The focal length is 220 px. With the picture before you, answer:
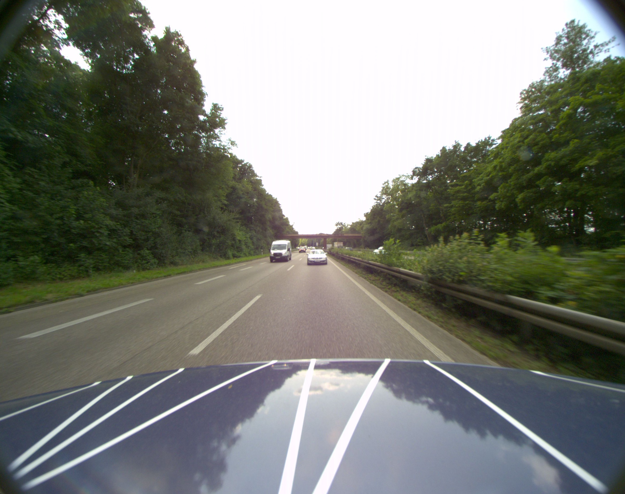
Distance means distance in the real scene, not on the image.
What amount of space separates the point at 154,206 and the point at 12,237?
298 inches

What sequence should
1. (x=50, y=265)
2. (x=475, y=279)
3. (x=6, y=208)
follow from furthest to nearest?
(x=50, y=265) > (x=6, y=208) > (x=475, y=279)

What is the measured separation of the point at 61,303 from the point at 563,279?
12965mm

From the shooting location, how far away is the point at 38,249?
928 centimetres

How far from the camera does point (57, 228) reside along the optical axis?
32.2 ft

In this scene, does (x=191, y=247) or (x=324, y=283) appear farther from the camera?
(x=191, y=247)

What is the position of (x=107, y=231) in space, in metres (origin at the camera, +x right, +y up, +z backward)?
(-11.15, 0.95, -11.86)

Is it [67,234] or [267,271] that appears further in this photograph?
[267,271]

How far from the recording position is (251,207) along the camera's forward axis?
41613mm

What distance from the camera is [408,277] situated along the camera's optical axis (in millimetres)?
6339

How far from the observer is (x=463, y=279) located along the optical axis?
160 inches

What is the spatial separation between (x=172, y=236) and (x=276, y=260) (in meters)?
9.97

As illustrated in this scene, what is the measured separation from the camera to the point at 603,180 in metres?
13.8

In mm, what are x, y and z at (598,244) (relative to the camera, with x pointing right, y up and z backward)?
(21520, 345, -16606)

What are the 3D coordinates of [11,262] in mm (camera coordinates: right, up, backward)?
(-12557, -545, -9119)

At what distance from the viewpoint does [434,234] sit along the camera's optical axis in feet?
140

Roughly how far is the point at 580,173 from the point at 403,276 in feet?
66.6

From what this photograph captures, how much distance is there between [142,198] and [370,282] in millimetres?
14569

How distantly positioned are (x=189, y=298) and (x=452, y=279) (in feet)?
26.6

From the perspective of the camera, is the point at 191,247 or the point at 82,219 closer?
the point at 82,219

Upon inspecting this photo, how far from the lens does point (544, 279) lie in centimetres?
363

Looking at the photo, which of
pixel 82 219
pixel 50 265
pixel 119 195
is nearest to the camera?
pixel 50 265

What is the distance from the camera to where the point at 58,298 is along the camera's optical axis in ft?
24.5
